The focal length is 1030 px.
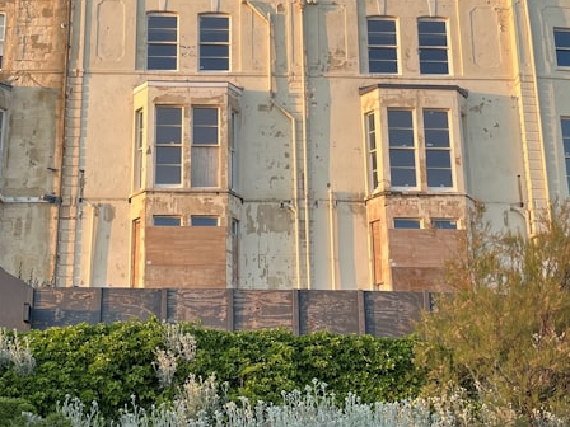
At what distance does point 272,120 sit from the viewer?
1043 inches

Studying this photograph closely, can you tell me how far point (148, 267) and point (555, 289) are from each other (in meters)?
13.0

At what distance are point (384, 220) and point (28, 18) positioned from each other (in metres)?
10.9

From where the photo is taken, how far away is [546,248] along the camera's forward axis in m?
13.8

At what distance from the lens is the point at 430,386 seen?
13901 millimetres

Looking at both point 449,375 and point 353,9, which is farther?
point 353,9

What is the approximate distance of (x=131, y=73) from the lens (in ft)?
87.8

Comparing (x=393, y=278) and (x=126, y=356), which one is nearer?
(x=126, y=356)

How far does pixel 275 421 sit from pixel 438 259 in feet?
44.1

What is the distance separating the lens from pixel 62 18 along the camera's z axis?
89.0 ft

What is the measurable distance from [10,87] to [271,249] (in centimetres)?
804

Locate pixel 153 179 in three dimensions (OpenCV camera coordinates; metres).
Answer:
(-3.25, -0.84, 25.39)

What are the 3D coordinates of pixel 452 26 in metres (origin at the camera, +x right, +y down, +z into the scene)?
(4.57, -5.12, 27.86)

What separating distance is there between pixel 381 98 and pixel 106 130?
7084mm

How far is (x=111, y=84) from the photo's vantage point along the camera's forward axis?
87.3 feet

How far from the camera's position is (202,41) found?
89.5 feet

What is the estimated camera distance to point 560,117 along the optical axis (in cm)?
2729

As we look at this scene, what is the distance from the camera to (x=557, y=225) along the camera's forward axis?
14.2 metres

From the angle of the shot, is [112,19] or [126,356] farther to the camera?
[112,19]

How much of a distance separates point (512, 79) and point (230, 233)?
8765mm

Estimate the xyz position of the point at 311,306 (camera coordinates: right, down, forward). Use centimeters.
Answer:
(43, 155, 1717)
